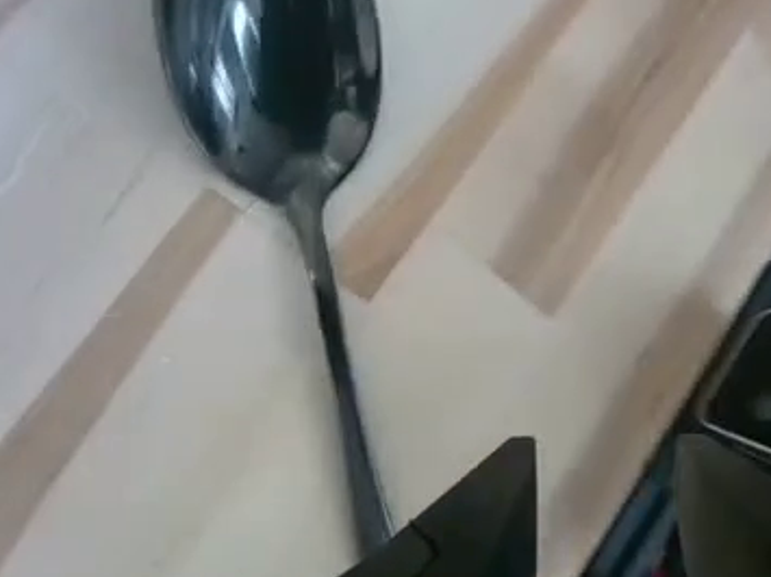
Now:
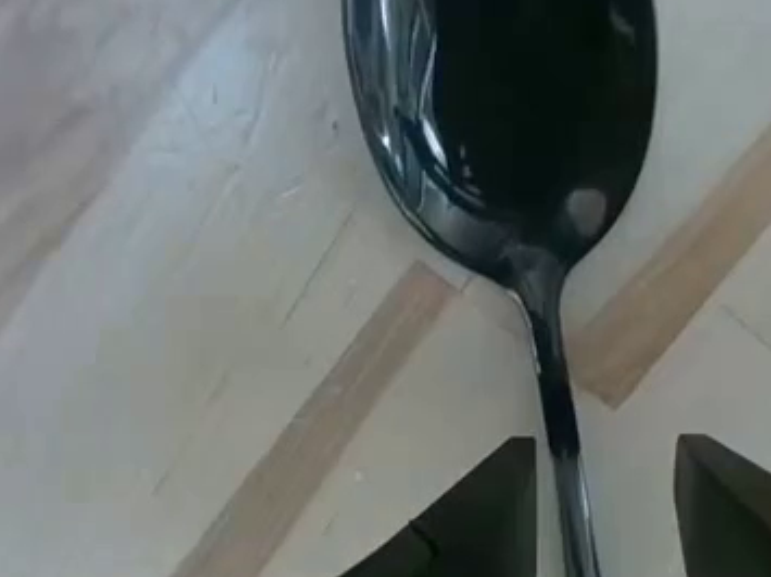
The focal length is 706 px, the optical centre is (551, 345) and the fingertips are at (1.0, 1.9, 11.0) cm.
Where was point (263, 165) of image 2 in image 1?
[75, 106]
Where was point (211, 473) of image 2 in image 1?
[32, 362]
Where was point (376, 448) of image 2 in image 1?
[181, 338]
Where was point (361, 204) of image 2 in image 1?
[159, 143]
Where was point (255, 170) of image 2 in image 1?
[67, 105]
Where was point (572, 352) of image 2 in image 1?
[332, 260]
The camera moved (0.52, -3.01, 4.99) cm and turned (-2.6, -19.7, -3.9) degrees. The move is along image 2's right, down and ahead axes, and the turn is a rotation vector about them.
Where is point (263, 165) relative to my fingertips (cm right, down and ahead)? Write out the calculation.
Match in image 1: (75, 106)
Lens distortion: small
Corrected for the turn = (75, 106) rotated by (2.6, 19.7, 3.9) degrees = (382, 86)
Shift in x = 382 - 263 = 119 px
Pixels from centre = 382 - 551 = -169 px
Depth = (focal length * move right - pixels from centre * move ahead) / shift = (706 * 0.52 - (-169) * 4.99) / 119 = (367.12 - (-843.31)) / 119 = 1210.43 / 119 = 10.2 cm
Right of the camera = (x - centre x) * depth / focal length = (263 - 551) * 10.2 / 706 = -4.2 cm
Down from the camera = (y - centre y) * depth / focal length = (165 - 345) * 10.2 / 706 = -2.6 cm
Offset = (right, down, depth) - fingertips = (-4.2, -2.6, 10.2) - (1.0, 1.9, 11.0) = (-5.2, -4.5, -0.8) cm
Between the fingers? no
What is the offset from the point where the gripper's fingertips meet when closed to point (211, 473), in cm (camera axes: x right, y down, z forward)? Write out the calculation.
Match in image 1: (32, 362)
Lens distortion: small
Corrected for the turn = (32, 362) rotated by (2.6, 19.7, 3.9) degrees = (341, 307)
Shift in y = 307 - 473 = -166 px
Pixels from centre = 307 - 345 = -38 px
Depth = (focal length * move down - pixels from centre * move ahead) / shift = (706 * (-3.01) - (-38) * 4.99) / (-166) = (-2125.06 - (-189.62)) / (-166) = -1935.44 / (-166) = 11.7 cm
Right of the camera = (x - centre x) * depth / focal length = (211 - 551) * 11.7 / 706 = -5.6 cm
Down from the camera = (y - centre y) * depth / focal length = (473 - 345) * 11.7 / 706 = 2.1 cm
Offset = (right, down, depth) - fingertips = (-5.6, 2.1, 11.7) - (1.0, 1.9, 11.0) = (-6.6, 0.2, 0.7) cm
Between the fingers? no
